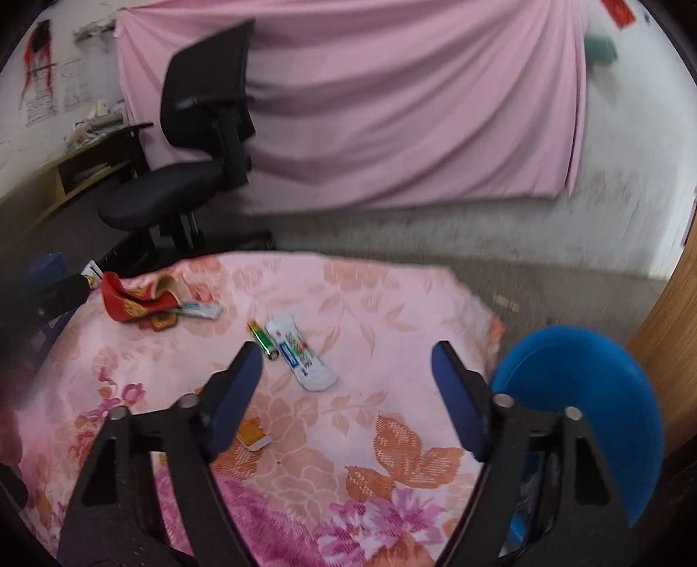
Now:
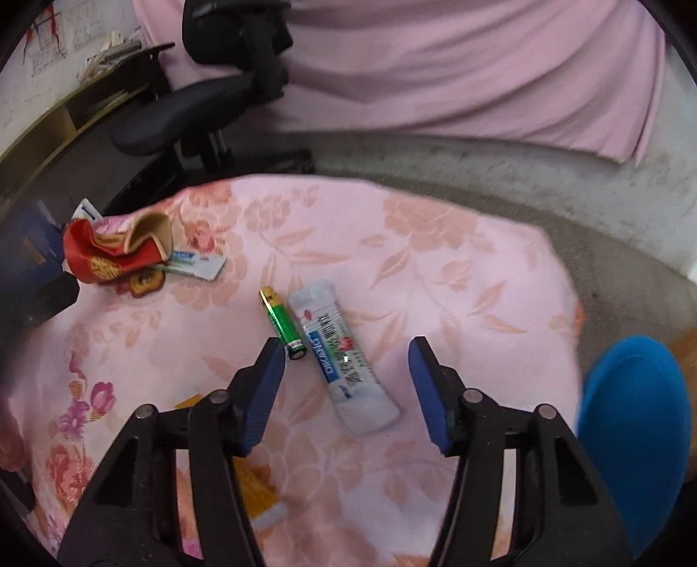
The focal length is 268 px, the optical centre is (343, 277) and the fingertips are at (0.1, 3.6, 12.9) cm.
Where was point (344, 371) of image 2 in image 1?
[302, 361]
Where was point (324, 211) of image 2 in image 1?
[284, 273]
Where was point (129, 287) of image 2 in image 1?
[150, 324]
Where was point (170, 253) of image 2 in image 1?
[181, 302]
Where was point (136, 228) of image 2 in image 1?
[158, 283]
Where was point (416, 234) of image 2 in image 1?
[344, 283]
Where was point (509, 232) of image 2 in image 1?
[412, 274]
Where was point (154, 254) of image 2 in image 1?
[172, 301]
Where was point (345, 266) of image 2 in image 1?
[300, 305]
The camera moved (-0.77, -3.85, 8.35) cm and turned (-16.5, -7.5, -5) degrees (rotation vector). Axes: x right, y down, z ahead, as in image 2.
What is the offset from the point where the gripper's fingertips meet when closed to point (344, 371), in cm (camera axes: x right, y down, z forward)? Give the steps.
In image 1: (302, 361)
Lens distortion: small
Corrected for the turn = (302, 361) rotated by (16.5, 7.5, 5) degrees = (335, 279)
Parallax in y = 279 - 371 = -92 px
Pixels from centre = 279 - 277 = 2 px
Depth = (focal length * move down - pixels from centre * move ahead) / parallax = (268 * (-3.85) - 2 * 8.35) / (-92) = (-1031.8 - 16.7) / (-92) = -1048.5 / (-92) = 11.4 cm
Right of the camera: about 0.0 cm
Down from the camera: about 4.2 cm
From the fingertips = (right, down, depth) - fingertips = (0.0, 4.2, 11.4) - (0.1, 3.6, 12.9) = (-0.1, 0.6, -1.5) cm
Between the fingers? yes
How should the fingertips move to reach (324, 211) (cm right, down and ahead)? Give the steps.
In image 1: (284, 273)
Lens distortion: too large to triangulate
Depth by eye: about 17.1 cm
Right of the camera = (x - centre x) * depth / focal length = (324 - 343) * 17.1 / 268 = -1.2 cm
Down from the camera = (y - centre y) * depth / focal length = (211 - 277) * 17.1 / 268 = -4.2 cm
From the fingertips = (right, down, depth) - fingertips = (-1.2, -4.2, 17.1) - (0.1, 3.6, 12.9) = (-1.3, -7.8, 4.2) cm
Between the fingers? no
